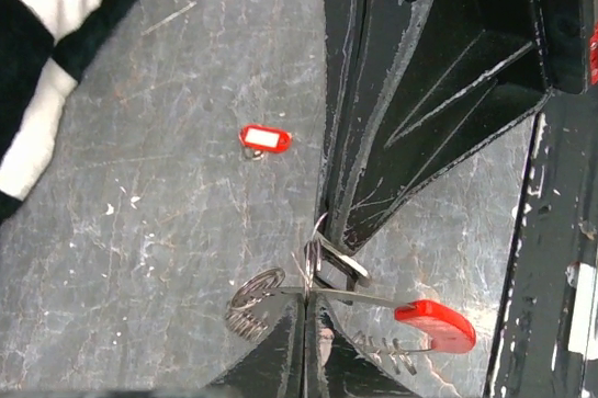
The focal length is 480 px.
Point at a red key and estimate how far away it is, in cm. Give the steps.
Pixel: (268, 139)
Edges: (241, 134), (290, 144)
Size in pixels = √((290 − 241)² + (144 − 134)²) = 50 px
Actual size ≈ 4.8 cm
Distance = focal length × actual size ÷ size in pixels = 480 × 4.8 ÷ 50 = 46.1 cm
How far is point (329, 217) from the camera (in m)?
0.145
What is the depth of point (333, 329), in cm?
11.1
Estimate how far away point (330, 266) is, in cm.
15.4
